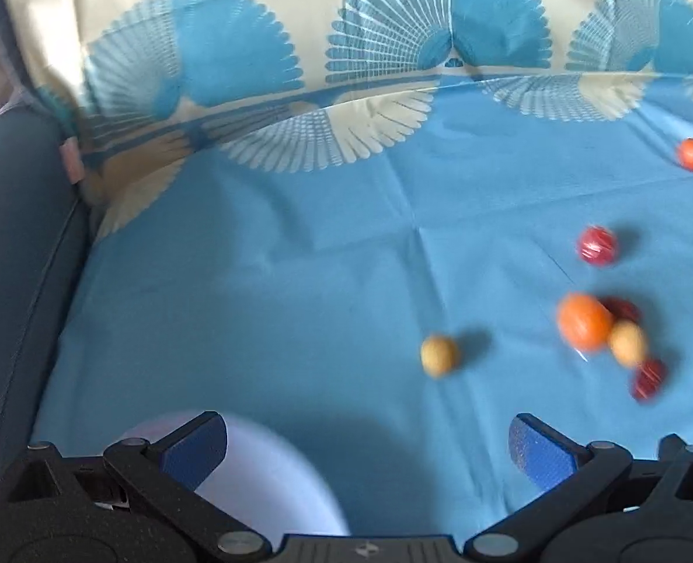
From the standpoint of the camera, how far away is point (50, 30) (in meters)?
0.356

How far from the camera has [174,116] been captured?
1.471 feet

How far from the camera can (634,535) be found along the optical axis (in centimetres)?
5.0

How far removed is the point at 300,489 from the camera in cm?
21.3

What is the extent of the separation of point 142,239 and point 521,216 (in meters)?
0.358

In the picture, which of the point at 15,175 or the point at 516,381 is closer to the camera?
the point at 516,381

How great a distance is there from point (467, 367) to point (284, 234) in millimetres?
190

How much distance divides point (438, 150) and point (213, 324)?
26.0 cm

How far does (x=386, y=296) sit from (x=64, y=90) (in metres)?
0.449

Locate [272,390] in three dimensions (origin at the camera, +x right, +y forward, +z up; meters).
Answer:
(-0.049, 0.277, -0.071)

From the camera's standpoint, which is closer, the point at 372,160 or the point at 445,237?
the point at 445,237

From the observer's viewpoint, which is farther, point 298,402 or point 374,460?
point 298,402

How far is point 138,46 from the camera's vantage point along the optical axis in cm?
38.8

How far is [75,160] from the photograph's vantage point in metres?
0.425

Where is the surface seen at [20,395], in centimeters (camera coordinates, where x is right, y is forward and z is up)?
(-28.2, 28.6, -9.1)

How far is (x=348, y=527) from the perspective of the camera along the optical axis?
0.697ft

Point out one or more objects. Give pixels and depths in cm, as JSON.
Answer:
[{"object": "pale plate", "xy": [272, 482], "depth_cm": 22.3}, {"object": "lone tan ball", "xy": [440, 355], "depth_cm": 25.8}]

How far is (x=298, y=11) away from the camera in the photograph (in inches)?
15.49
